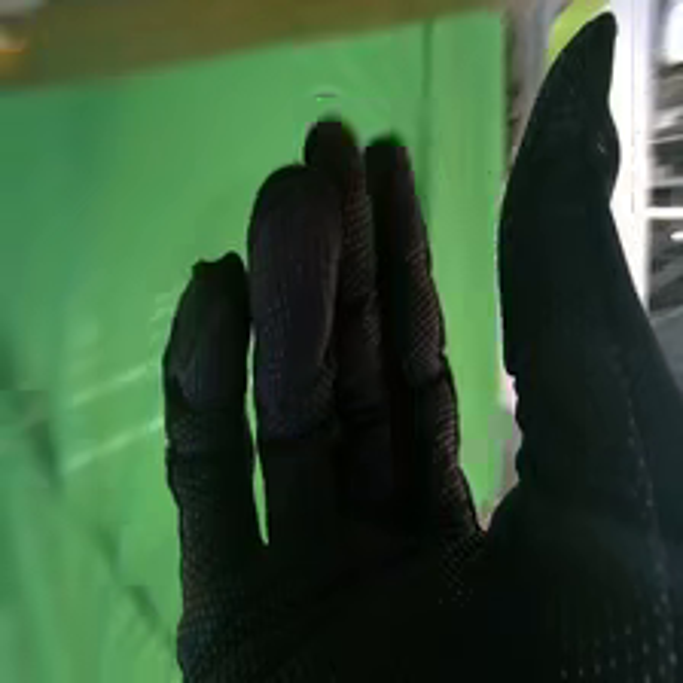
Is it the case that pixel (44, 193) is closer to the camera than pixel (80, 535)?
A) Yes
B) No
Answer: A
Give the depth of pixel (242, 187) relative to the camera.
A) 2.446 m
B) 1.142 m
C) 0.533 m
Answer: B
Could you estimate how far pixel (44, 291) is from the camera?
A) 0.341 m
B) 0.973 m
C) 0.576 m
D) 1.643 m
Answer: B
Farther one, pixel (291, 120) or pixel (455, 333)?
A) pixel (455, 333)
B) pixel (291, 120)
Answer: A
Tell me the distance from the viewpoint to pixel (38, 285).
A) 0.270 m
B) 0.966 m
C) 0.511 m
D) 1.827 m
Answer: B
